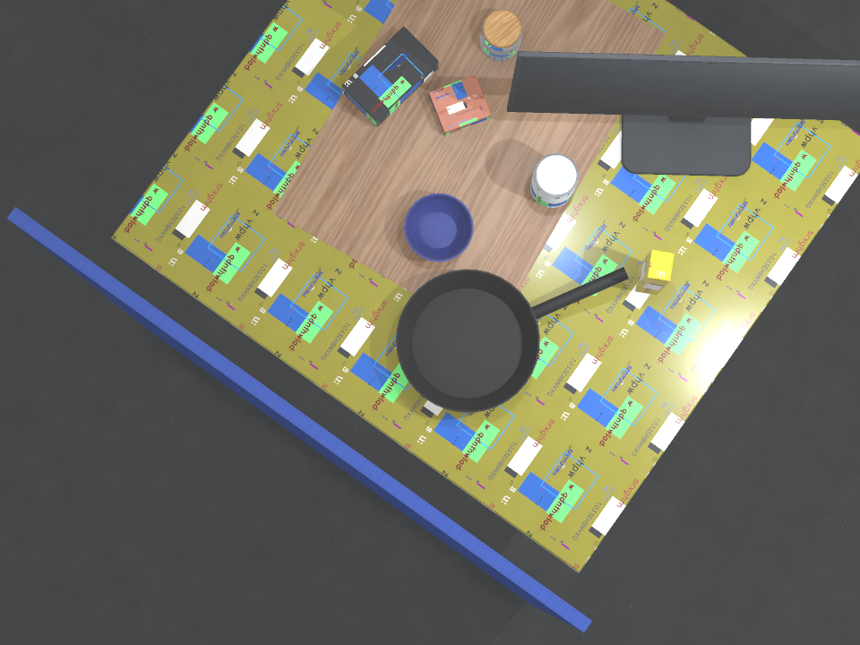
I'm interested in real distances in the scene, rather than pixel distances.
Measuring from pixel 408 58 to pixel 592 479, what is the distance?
77.2cm

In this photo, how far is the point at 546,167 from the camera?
3.310 m

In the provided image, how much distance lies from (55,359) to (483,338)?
1252 millimetres

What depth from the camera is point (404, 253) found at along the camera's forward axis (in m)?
3.405

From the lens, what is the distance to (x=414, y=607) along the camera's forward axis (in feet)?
13.837

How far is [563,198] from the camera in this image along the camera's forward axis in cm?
333.5

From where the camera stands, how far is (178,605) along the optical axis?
13.830 ft

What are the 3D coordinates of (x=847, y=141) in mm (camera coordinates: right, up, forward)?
(711, 309, 3431)

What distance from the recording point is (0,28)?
434.8 centimetres

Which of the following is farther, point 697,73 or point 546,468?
point 546,468

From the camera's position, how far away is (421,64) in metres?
3.383

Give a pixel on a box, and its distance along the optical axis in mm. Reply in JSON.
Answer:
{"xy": [655, 272], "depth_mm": 3219}

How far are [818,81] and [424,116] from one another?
0.706 meters

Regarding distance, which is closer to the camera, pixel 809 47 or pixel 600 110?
pixel 600 110

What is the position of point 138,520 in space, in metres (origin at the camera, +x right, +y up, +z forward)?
(-0.614, -0.416, 4.234)

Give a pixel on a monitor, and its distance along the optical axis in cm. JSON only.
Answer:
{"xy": [685, 101], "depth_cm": 322.2}

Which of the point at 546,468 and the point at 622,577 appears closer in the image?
the point at 546,468

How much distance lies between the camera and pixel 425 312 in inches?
133.46

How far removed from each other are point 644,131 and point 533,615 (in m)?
1.242
